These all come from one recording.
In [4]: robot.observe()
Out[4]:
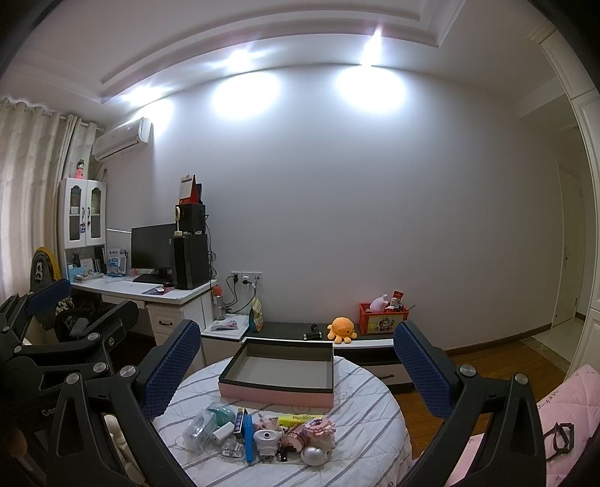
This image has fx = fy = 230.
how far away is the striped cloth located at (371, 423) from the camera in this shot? about 1.2 feet
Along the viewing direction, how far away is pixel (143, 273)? about 5.8 feet
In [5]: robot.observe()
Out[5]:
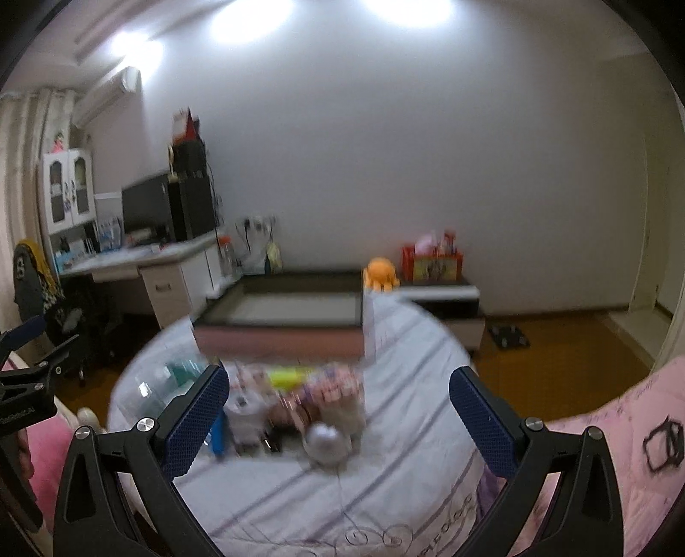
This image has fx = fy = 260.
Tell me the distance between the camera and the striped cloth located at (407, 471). about 0.6 feet
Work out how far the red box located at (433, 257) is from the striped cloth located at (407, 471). about 4.1 feet
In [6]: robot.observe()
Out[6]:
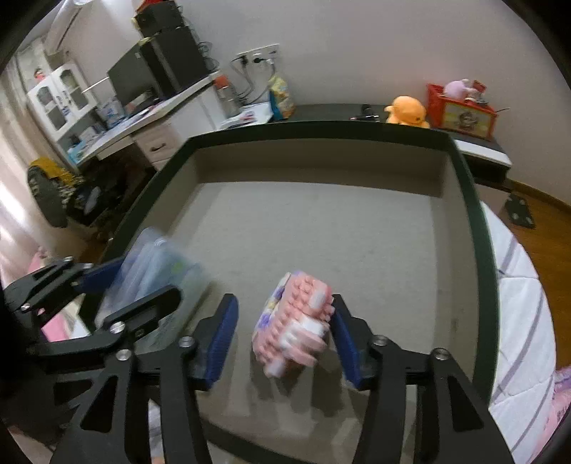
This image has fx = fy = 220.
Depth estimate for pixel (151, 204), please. about 0.6 feet
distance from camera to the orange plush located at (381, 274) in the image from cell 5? about 4.2 feet
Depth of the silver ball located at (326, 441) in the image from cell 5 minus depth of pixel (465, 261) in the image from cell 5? about -4.2 feet
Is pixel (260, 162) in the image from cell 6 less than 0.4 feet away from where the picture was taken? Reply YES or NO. NO
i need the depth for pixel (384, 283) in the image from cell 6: about 0.4 feet
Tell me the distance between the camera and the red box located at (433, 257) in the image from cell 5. about 4.3 feet
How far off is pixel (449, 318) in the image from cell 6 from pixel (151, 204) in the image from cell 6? about 0.9 feet
